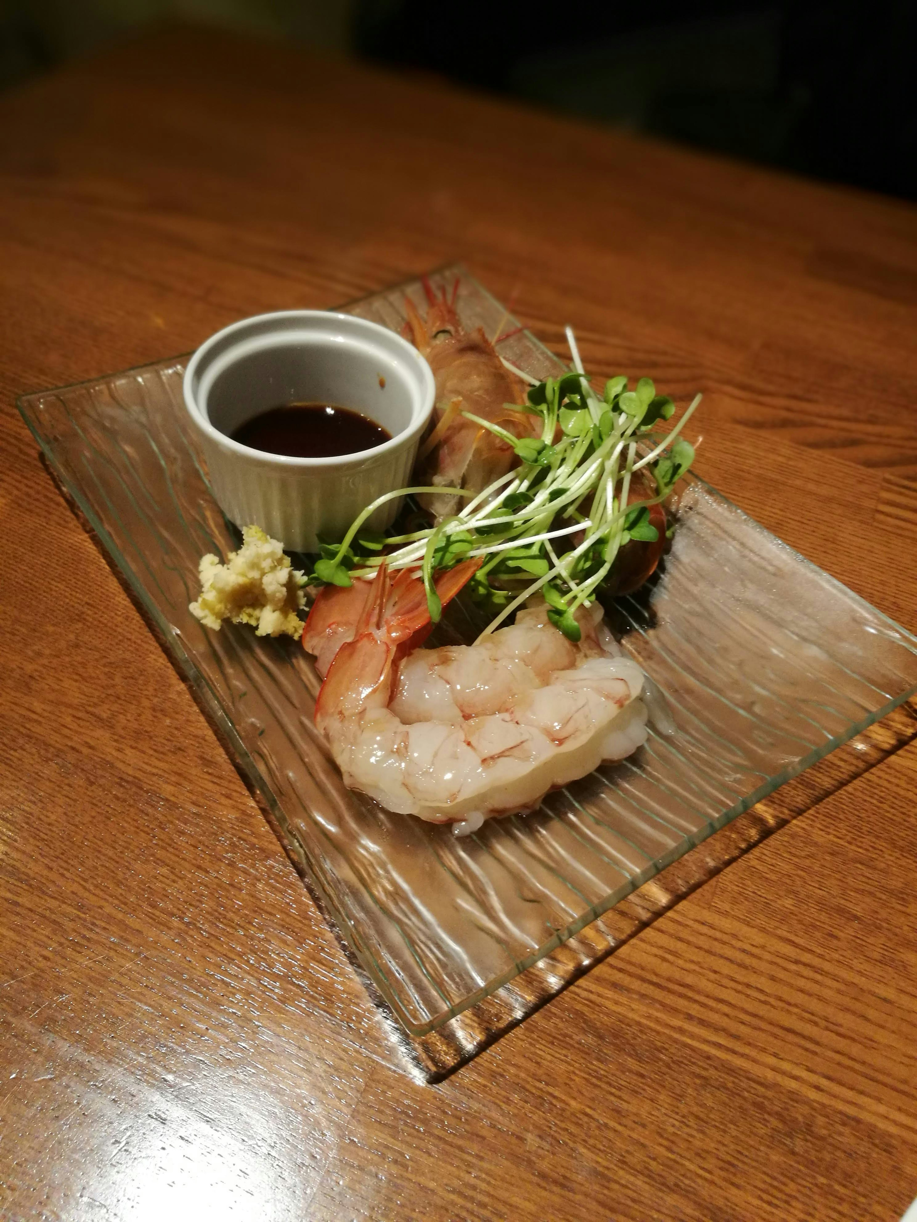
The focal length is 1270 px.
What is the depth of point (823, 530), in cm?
36.7
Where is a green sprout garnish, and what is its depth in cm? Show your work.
Position in the image: (541, 504)
Endpoints: (309, 581), (698, 401)
Apparent size = √((698 − 309)² + (581 − 401)²) = 429 px
True size ≈ 11.1 cm
Depth = focal length × true size ÷ apparent size = 1270 × 11.1 ÷ 429 = 32.9 cm
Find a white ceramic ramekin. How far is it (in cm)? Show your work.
Position in the image: (319, 378)
Endpoints: (204, 456), (432, 373)
Apparent size = √((432 − 204)² + (456 − 373)²) = 243 px
True size ≈ 6.3 cm
Depth = focal length × true size ÷ apparent size = 1270 × 6.3 ÷ 243 = 32.9 cm
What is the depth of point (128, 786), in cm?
29.0
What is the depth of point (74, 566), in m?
0.33
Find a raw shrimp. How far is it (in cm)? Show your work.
Position in the image: (467, 704)
Endpoints: (323, 687), (643, 726)
Apparent size = √((643 − 323)² + (726 − 687)²) = 322 px
True size ≈ 7.3 cm
Depth = focal length × true size ÷ apparent size = 1270 × 7.3 ÷ 322 = 28.8 cm
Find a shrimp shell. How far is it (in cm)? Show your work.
Position in the image: (464, 392)
Endpoints: (456, 280), (478, 490)
Apparent size = √((478 − 456)² + (490 − 280)²) = 211 px
True size ≈ 5.8 cm
Depth = focal length × true size ÷ apparent size = 1270 × 5.8 ÷ 211 = 34.9 cm
